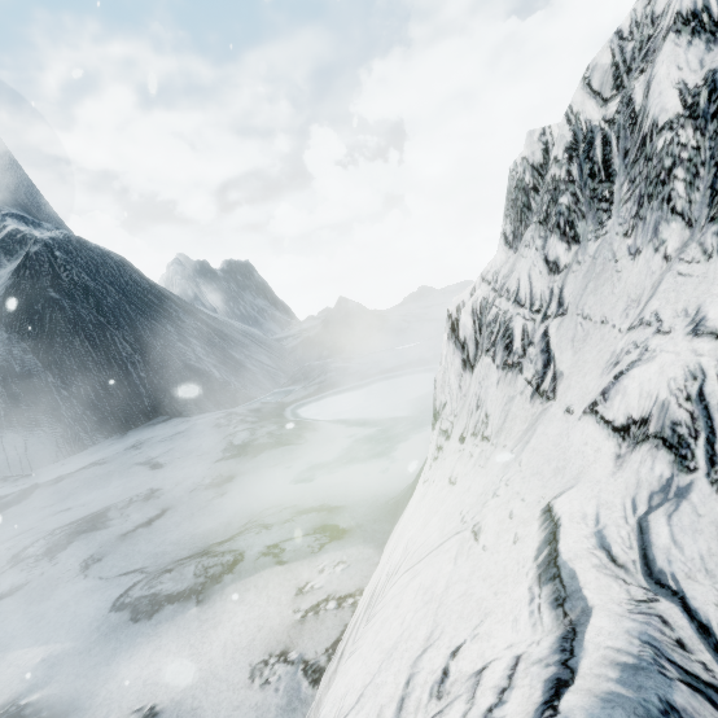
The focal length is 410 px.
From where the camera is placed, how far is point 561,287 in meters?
2.50

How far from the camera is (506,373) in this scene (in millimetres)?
2523

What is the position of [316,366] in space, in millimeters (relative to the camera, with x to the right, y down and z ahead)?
(-2229, 411, 21792)

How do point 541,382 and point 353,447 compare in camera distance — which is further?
point 353,447

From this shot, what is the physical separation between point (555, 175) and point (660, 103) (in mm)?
637

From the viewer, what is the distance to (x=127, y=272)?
22883 mm

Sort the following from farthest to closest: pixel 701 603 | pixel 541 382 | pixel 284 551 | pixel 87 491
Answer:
1. pixel 87 491
2. pixel 284 551
3. pixel 541 382
4. pixel 701 603

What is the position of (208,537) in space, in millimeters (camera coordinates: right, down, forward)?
(-2203, 2605, 5941)

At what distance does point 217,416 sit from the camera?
14.1 meters

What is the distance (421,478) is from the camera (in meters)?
3.46

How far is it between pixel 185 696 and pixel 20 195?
48003mm

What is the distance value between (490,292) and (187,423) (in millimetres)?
13972

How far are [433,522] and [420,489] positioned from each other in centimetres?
85

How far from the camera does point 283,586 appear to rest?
4.05 m

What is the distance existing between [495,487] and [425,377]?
41.8 ft

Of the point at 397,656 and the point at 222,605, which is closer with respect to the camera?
the point at 397,656

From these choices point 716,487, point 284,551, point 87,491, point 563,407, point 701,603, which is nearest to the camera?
point 701,603

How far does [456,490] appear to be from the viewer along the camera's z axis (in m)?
2.46

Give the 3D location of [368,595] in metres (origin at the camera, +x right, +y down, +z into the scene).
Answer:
(0.07, 1.66, 2.86)

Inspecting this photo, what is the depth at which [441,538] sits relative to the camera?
7.01 feet

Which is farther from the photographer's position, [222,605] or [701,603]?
[222,605]

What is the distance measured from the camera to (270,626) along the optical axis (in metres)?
3.55

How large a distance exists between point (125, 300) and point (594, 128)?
2250cm
